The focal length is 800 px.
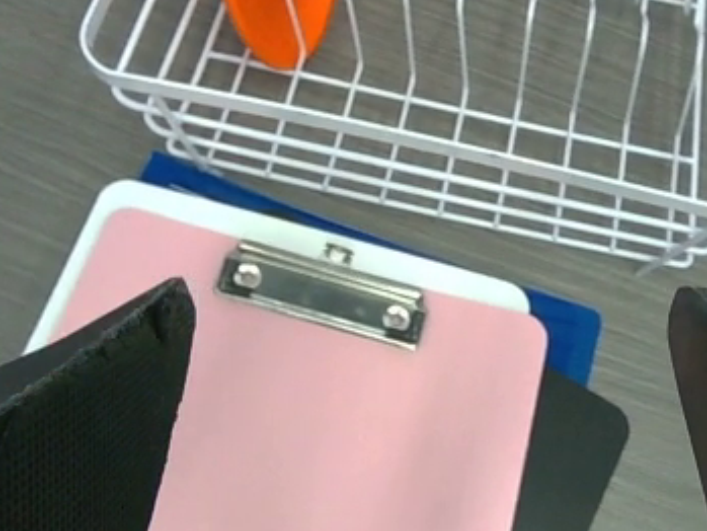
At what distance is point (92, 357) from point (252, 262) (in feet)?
0.88

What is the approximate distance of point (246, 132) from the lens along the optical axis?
1.185 feet

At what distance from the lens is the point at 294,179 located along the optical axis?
0.42 metres

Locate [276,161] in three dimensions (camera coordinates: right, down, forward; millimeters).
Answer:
(-37, -51, 396)

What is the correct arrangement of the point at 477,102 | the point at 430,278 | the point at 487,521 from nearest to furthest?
1. the point at 487,521
2. the point at 430,278
3. the point at 477,102

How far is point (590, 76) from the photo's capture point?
455 millimetres

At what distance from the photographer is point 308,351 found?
369mm

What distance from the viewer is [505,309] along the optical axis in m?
0.38

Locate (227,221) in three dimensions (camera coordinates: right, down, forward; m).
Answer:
(-0.059, -0.021, 0.392)

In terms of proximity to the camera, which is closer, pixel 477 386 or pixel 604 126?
pixel 477 386

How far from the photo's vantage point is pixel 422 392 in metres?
0.36

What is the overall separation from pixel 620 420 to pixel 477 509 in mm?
89

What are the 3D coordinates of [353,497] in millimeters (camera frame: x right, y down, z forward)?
(1, 98, 348)

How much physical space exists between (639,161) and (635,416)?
0.477 ft

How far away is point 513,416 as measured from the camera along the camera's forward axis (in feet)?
1.19

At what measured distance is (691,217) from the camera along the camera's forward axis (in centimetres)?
39.1

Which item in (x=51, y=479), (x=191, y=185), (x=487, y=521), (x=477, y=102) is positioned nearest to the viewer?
(x=51, y=479)

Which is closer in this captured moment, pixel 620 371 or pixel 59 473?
pixel 59 473

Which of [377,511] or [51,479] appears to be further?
[377,511]

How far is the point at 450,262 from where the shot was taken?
41.0cm

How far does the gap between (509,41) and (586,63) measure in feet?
0.16

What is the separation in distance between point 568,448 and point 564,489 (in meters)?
0.02

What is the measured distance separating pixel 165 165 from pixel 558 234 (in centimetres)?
20.7
